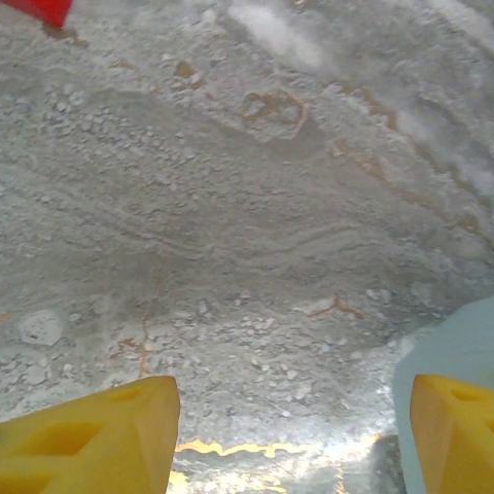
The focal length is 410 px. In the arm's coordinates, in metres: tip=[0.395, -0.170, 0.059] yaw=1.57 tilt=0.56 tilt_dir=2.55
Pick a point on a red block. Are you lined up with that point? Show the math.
Red block: at (58, 15)
Where the gripper would land: (252, 356)
Offset right in the picture: about -0.056 m
Offset up in the picture: about 0.098 m
Picture right, in the arm's axes = (cos(yaw), sin(yaw)) = (cos(1.57), sin(1.57)) = (0.001, 1.000)
Picture up, in the arm's axes = (-sin(yaw), cos(yaw)) = (-1.000, 0.001)
Move = offset right * picture right + offset up * picture up = -0.056 * (0.001, 1.000) + 0.098 * (-1.000, 0.001) = (-0.098, -0.056) m
Target = tip + move = (0.395, -0.170) + (-0.098, -0.056) = (0.297, -0.226) m
Distance to move = sqrt((-0.098)^2 + (-0.056)^2) = 0.113 m
Lined up (within 0.02 m)? 0.113 >= 0.02, so no
